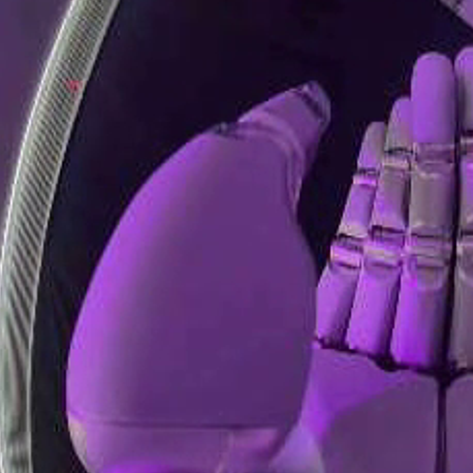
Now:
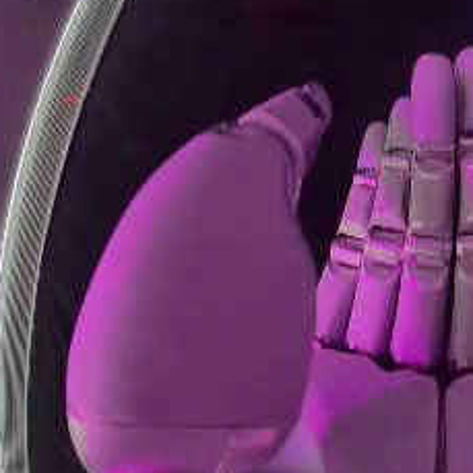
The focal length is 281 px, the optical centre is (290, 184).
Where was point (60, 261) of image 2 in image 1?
[62, 245]
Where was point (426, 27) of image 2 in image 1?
[426, 16]
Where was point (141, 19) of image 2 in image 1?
[142, 4]
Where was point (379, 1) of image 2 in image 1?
out of view
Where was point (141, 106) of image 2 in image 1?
[143, 91]
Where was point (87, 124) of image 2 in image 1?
[89, 109]
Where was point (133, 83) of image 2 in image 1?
[134, 68]
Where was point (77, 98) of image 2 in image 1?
[78, 83]
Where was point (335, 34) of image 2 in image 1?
[336, 21]
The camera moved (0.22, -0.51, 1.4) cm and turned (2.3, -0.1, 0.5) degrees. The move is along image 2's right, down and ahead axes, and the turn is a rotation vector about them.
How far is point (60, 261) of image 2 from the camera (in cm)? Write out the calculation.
Same point in image 1: (62, 245)
Lens distortion: too large to triangulate
Depth ≈ 92.8 cm
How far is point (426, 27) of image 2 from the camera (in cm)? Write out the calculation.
Same point in image 1: (426, 16)
Lens distortion: too large to triangulate
Depth ≈ 65.6 cm
